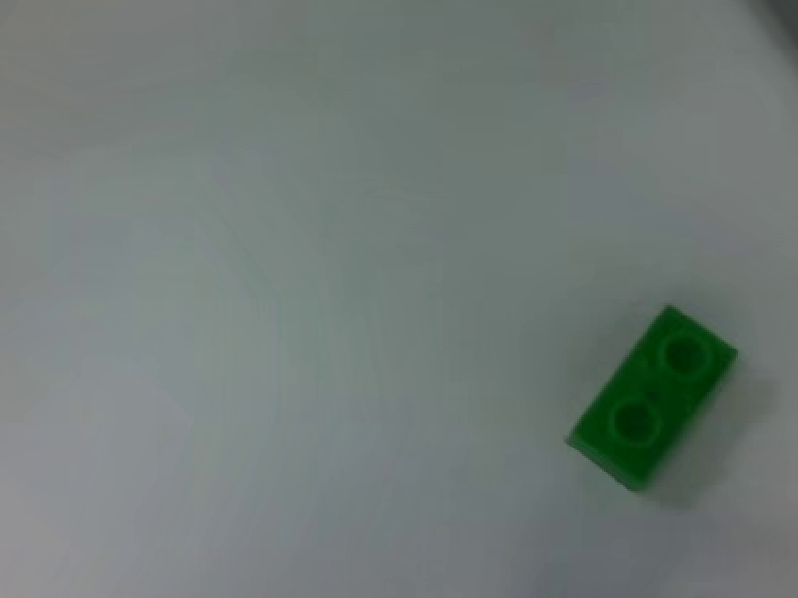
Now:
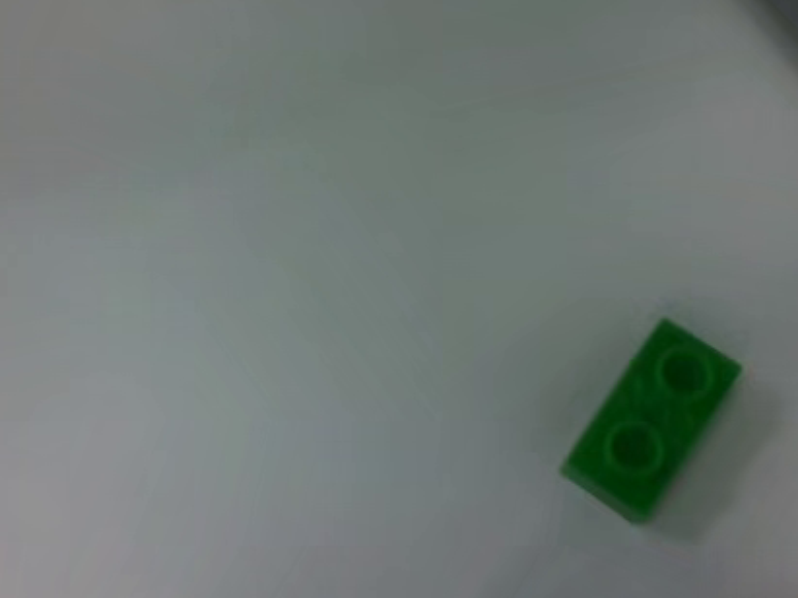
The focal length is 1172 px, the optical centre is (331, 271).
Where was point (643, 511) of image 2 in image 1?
[641, 479]
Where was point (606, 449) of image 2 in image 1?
[610, 422]
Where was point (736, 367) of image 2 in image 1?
[733, 352]
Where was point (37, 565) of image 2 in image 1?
[85, 509]
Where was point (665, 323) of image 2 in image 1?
[669, 309]
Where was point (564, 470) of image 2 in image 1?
[569, 440]
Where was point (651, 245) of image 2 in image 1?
[659, 236]
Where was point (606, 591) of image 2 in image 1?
[604, 551]
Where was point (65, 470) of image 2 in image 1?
[111, 424]
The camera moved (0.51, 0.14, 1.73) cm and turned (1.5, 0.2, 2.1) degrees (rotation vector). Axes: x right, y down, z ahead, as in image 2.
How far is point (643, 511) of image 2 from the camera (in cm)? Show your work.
In image 1: (641, 479)
Lens distortion: small
With the camera's turn undone = (641, 479) rotated by (-1.5, -0.2, -2.1) degrees = (646, 499)
Disparity in y = 499 - 511 = -12 px
Pixels from centre = 499 - 271 = 228 px
Depth = (focal length * move down - pixels from centre * move ahead) / disparity = (1172 * 0.14 - 228 * 1.73) / (-12) = (164.08 - 394.44) / (-12) = -230.36 / (-12) = 19.2 cm
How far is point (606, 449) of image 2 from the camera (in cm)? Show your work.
In image 1: (610, 422)
Lens distortion: small
With the camera's turn undone = (610, 422) rotated by (-1.5, -0.2, -2.1) degrees = (613, 443)
Disparity in x = 613 - 606 = 7 px, too small to triangulate
Estimated depth ~ 19.5 cm
